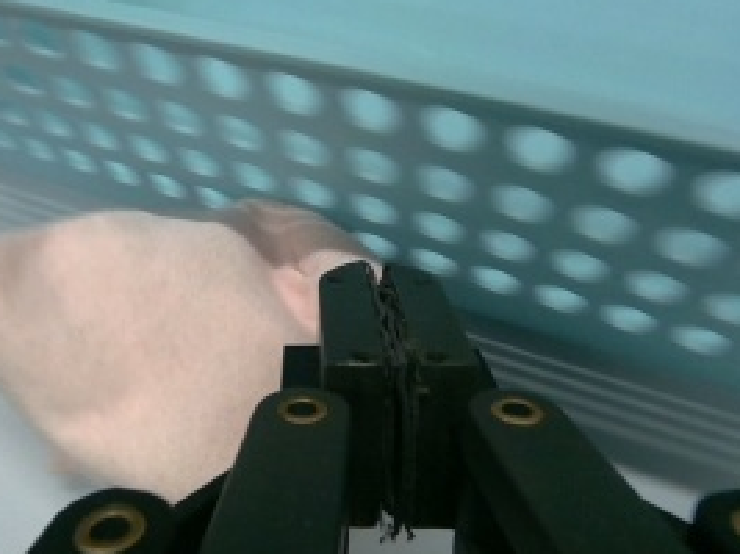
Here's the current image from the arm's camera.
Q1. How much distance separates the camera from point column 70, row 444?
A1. In this image, the depth of point column 70, row 444 is roughly 11.0cm.

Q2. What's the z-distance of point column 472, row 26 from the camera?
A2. The distance between the lens and point column 472, row 26 is 22.3cm.

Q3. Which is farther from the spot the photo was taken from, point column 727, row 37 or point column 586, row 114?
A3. Of point column 727, row 37 and point column 586, row 114, the one with the larger depth is point column 727, row 37.

